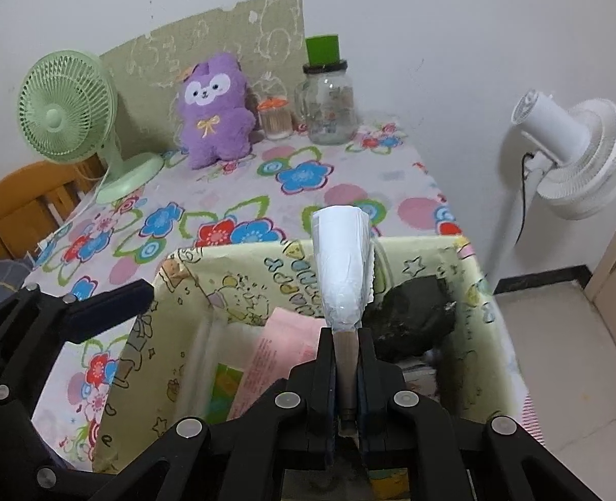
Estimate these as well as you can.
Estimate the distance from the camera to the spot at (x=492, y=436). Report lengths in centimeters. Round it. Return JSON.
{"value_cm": 6}
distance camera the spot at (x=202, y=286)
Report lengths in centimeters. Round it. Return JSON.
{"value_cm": 21}
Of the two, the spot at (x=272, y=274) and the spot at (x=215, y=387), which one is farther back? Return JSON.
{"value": "spot at (x=272, y=274)"}
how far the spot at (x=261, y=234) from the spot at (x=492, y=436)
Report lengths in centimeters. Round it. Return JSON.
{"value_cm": 33}
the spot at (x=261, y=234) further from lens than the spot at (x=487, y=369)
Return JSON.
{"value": true}
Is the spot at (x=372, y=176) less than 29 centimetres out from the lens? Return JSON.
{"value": false}
